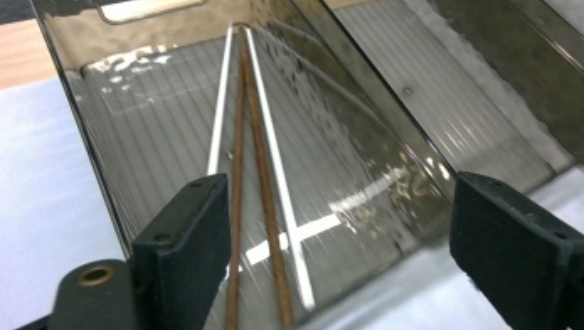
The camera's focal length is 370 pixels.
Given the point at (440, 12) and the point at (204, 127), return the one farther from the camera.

the point at (440, 12)

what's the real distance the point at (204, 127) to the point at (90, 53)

11.2 centimetres

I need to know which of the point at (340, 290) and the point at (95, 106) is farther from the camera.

the point at (95, 106)

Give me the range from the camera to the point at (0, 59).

32.0 centimetres

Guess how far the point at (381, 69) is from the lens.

33.8 centimetres

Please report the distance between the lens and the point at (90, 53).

30.0 centimetres

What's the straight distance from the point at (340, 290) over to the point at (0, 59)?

33.4 centimetres

